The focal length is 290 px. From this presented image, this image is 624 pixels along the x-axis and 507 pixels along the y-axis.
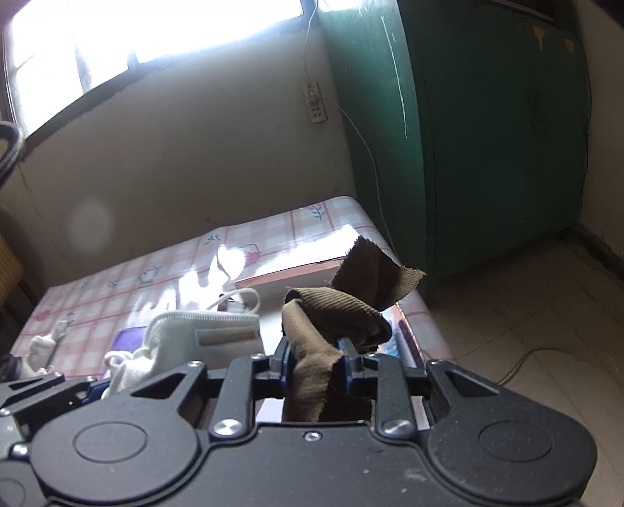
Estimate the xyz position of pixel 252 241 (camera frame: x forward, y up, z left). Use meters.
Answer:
(0.501, 0.057, 0.106)

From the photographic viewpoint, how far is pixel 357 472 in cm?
4.4

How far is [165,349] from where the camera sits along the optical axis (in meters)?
0.133

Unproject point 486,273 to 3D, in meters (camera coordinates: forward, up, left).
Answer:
(0.871, 0.001, -0.593)

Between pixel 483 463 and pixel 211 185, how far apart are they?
3.826ft

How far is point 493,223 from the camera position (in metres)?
0.694

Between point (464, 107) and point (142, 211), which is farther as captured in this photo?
point (142, 211)

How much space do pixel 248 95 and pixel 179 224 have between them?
58.7 centimetres

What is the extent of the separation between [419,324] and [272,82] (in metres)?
0.997

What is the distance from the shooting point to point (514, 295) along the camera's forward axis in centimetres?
77.0

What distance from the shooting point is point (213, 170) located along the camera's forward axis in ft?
3.356

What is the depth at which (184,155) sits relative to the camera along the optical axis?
95.9 centimetres

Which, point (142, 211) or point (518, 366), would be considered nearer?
point (518, 366)

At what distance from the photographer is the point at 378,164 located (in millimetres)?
833

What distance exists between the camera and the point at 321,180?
1.148m

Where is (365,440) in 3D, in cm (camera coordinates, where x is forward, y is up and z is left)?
(5.3, -3.5, -1.1)

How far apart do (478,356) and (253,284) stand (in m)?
0.636

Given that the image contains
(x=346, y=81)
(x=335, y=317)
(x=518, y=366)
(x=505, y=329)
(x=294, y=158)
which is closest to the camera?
(x=335, y=317)

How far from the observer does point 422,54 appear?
0.424 meters

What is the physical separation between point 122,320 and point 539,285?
3.752 ft

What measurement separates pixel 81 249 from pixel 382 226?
131.7cm

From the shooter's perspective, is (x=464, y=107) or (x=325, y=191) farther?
(x=325, y=191)

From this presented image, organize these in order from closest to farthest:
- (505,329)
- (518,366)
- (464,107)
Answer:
(464,107) → (518,366) → (505,329)
